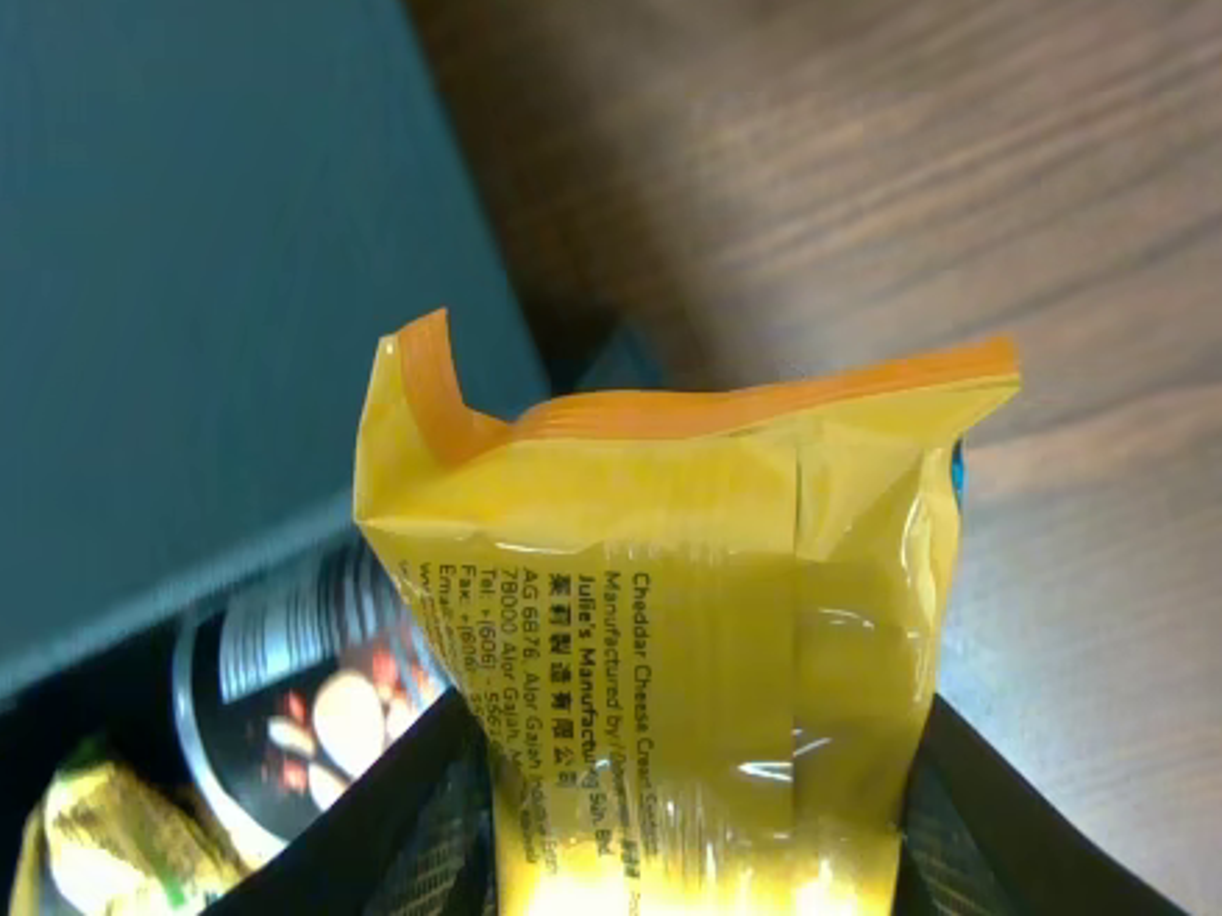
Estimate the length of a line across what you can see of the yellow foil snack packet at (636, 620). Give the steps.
Physical span ≈ 4.5 cm
Opposite edges: (412, 609), (937, 637)
Apparent span = √((937 - 412)² + (637 - 609)²) = 526 px
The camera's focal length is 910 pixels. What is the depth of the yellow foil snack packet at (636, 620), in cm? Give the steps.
Depth = focal length · physical span / apparent span = 910 · 4.5 / 526 = 7.8 cm
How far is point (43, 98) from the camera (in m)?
0.178
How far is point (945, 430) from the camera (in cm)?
7.6
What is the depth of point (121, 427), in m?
0.162
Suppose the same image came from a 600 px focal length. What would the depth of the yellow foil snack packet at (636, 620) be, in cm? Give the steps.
Depth = focal length · physical span / apparent span = 600 · 4.5 / 526 = 5.1 cm
